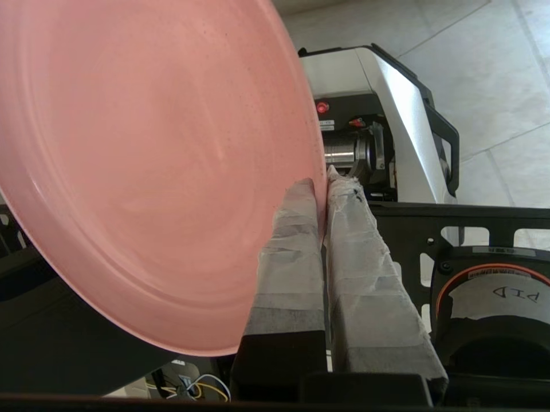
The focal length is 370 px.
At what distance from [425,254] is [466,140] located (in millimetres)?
821

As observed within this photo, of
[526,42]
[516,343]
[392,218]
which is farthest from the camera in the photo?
[526,42]

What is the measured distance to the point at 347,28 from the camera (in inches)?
39.52

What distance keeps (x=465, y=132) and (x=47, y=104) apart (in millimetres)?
1008

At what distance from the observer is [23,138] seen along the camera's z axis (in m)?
0.211

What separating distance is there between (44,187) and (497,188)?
1.075m

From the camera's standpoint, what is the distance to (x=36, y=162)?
21.7 cm

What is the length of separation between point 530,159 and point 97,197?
1050mm

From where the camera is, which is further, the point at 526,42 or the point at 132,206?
the point at 526,42

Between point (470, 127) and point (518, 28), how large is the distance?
0.248 m

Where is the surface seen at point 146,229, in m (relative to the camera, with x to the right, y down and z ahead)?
(-0.079, 0.015, 0.231)

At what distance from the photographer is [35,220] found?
21.9 cm

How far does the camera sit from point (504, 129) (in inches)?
36.60

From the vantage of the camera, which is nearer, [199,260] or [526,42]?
[199,260]

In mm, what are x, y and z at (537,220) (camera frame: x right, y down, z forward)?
(190, 11, 257)

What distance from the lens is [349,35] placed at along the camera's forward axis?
1007 millimetres

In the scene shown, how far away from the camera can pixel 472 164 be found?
995 mm

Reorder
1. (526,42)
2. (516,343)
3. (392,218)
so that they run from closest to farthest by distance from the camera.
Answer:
(516,343), (392,218), (526,42)

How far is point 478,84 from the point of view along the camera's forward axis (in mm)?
915

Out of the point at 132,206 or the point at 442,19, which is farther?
the point at 442,19

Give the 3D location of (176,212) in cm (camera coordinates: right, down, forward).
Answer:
(-5.9, 0.4, 22.4)

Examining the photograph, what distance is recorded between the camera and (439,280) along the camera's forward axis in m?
0.279
